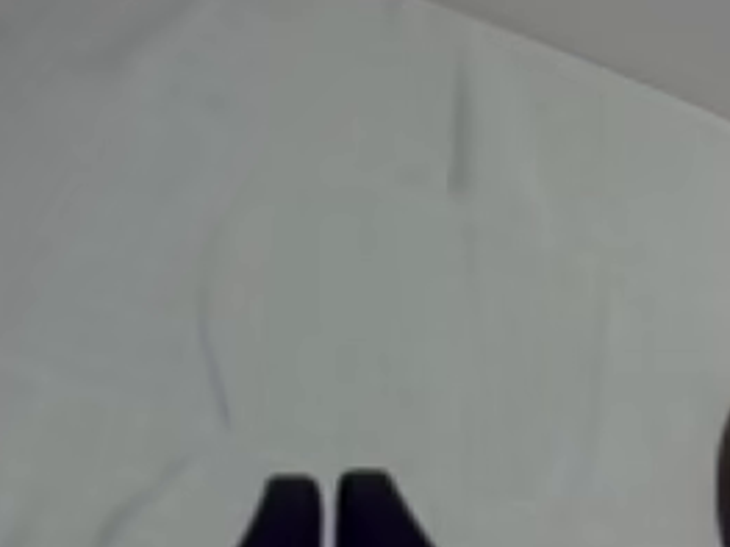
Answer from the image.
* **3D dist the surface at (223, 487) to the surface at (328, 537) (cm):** 24
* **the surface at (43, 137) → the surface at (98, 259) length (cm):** 8
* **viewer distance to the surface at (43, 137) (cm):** 46
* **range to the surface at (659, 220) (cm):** 56
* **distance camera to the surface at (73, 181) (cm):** 44
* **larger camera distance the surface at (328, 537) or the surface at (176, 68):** surface at (176, 68)
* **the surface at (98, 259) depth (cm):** 41
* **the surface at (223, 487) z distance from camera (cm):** 35
